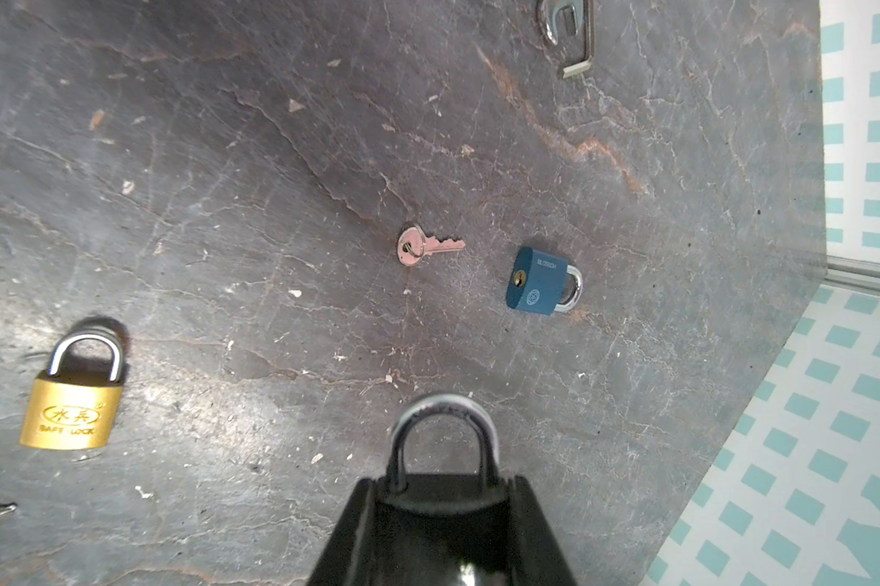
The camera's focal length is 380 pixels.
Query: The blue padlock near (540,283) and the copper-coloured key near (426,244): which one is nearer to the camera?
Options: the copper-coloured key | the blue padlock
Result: the copper-coloured key
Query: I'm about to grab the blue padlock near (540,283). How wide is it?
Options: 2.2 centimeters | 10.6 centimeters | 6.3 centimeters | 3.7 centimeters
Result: 3.7 centimeters
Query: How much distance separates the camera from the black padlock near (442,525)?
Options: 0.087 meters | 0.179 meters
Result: 0.087 meters
